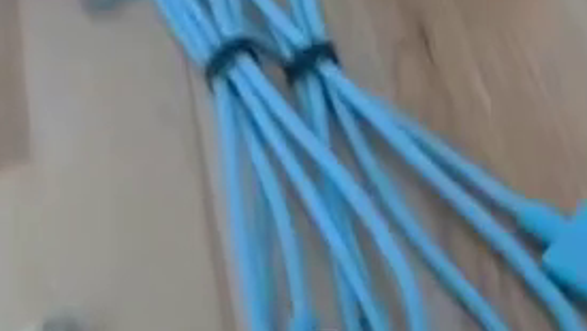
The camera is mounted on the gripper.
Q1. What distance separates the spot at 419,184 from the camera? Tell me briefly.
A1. The camera sees the spot at 419,184 at a depth of 141 millimeters.

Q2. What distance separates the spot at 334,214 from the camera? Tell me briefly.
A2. The camera sees the spot at 334,214 at a depth of 139 millimeters.

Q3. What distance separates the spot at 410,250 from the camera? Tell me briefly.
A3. The camera sees the spot at 410,250 at a depth of 135 millimeters.

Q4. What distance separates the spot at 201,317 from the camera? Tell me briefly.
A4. The camera sees the spot at 201,317 at a depth of 144 millimeters.

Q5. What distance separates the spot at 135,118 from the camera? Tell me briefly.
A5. The camera sees the spot at 135,118 at a depth of 171 millimeters.

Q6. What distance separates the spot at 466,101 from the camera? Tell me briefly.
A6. The camera sees the spot at 466,101 at a depth of 145 millimeters.

